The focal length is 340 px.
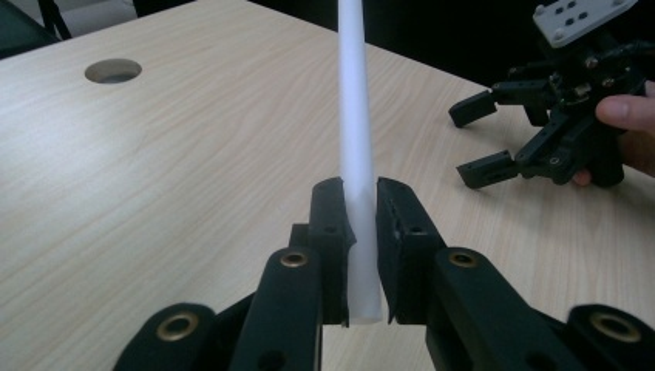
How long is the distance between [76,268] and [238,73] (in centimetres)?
23.6

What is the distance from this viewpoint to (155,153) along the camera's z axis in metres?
0.255

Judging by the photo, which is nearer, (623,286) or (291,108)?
(623,286)

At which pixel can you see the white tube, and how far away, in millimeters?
(356,116), 115 millimeters

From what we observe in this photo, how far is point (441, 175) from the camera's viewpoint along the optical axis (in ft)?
0.921

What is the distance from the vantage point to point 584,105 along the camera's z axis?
23.0 centimetres

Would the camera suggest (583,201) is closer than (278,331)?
No

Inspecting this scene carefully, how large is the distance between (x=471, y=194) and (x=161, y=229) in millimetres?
231

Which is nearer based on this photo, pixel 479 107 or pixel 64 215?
pixel 64 215

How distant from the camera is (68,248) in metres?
0.194

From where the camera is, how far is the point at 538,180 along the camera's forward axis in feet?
0.961

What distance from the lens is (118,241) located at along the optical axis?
0.201 metres

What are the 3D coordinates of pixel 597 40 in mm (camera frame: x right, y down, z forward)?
(171, -91, 209)

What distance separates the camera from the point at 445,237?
0.774 ft

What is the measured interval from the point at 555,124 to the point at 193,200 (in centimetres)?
26.0

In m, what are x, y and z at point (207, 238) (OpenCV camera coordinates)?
(-0.075, 0.034, 0.211)

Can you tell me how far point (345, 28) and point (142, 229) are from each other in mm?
168

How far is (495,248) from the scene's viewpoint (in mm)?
235
